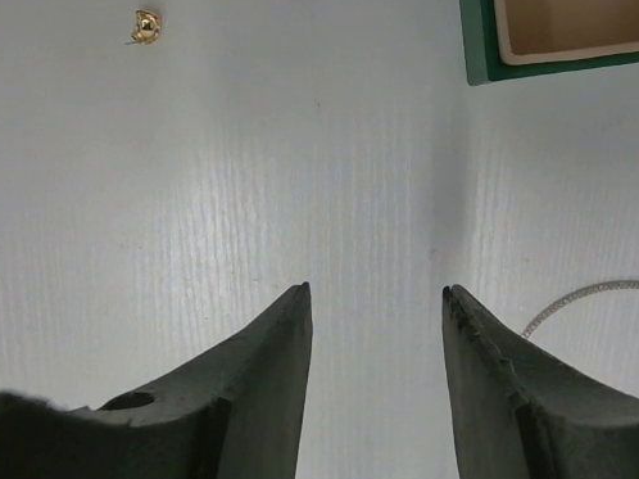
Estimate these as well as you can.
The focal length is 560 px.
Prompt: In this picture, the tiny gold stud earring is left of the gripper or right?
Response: left

